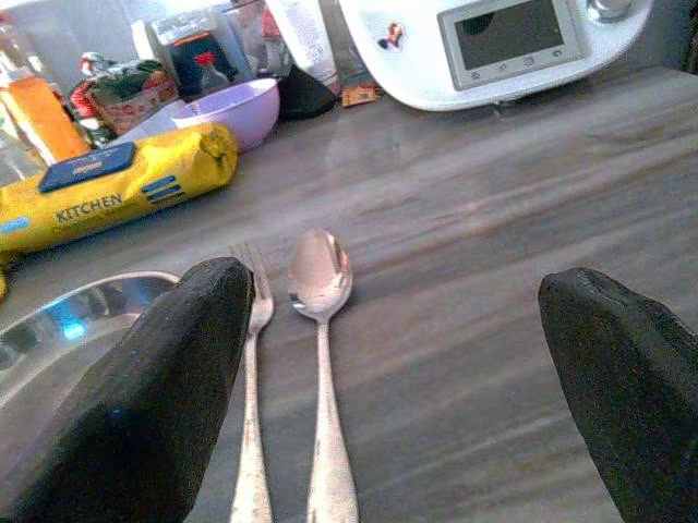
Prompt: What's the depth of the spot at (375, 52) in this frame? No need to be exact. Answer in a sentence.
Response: The spot at (375, 52) is at a depth of 0.44 m.

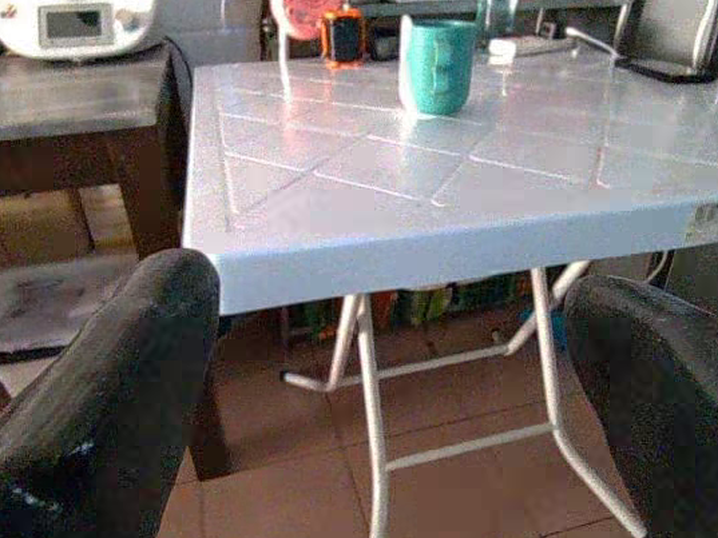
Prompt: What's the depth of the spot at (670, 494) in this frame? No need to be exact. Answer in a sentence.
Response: The spot at (670, 494) is at a depth of 0.07 m.

